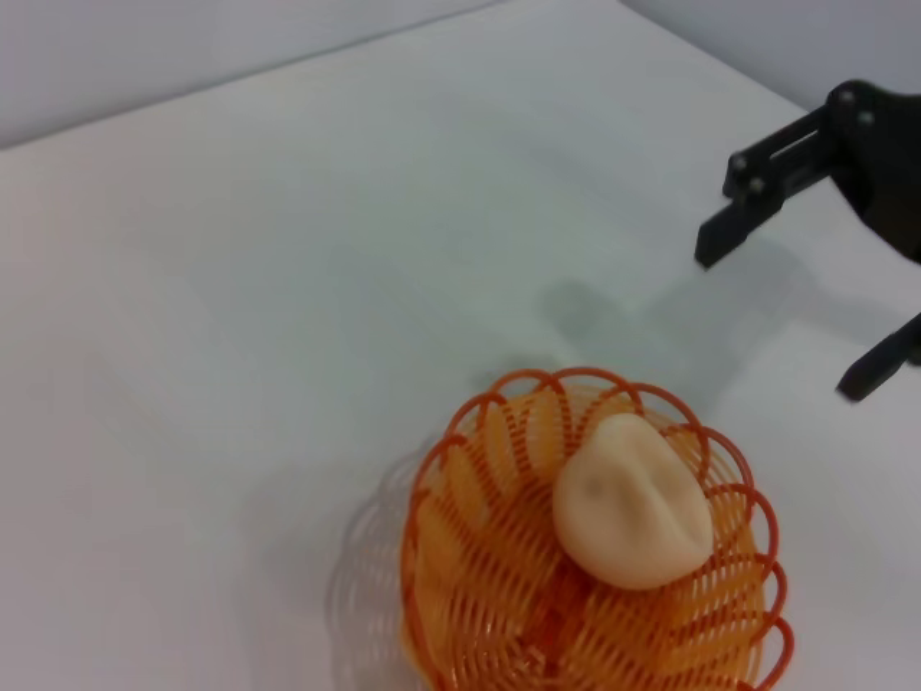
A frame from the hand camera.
- What's the minimum gripper opening that fits around the pastry seen at (629, 504) (cm)? Digits only.
= 5.9
- Estimate how far the basket seen at (475, 575) lies from the pastry seen at (629, 504) in the physical scene. (Unit: cm) Digits only.
= 6.2
- For this image, determine the depth of the basket seen at (475, 575). (Unit: cm) Digits only.
= 32.4
